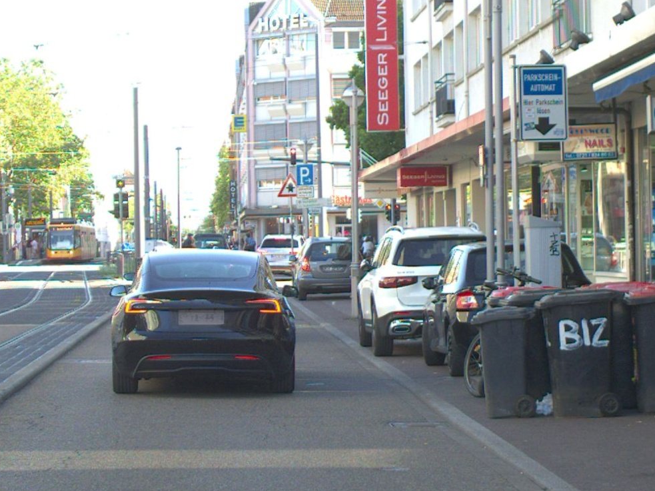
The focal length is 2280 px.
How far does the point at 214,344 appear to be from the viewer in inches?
862

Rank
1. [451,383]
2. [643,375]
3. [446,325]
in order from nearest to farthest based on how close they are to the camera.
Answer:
[643,375], [451,383], [446,325]

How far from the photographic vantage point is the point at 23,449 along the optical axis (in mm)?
16473

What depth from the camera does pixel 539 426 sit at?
18199mm

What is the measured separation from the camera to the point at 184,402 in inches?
826

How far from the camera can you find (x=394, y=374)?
25.8 metres

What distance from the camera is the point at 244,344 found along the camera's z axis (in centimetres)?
2191

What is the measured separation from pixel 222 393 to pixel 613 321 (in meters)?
4.80

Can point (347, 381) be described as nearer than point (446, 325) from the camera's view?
Yes

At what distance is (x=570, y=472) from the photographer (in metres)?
14.8

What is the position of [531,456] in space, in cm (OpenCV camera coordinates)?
(142, 146, 1593)

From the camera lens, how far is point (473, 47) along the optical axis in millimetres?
61049

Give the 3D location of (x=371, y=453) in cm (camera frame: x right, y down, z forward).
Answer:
(31, 148, 1636)

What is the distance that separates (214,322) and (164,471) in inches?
275

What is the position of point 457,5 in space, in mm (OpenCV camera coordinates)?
(3605, -6632, 63779)

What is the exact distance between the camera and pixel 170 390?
21897 millimetres

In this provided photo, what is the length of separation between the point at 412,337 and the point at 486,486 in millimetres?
15322

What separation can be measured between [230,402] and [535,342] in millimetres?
3257

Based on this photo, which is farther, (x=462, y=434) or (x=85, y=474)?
(x=462, y=434)

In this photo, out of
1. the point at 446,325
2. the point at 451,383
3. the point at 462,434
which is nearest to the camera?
the point at 462,434

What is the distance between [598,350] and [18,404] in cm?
536

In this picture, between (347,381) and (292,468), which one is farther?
(347,381)

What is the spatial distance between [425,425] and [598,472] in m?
4.40
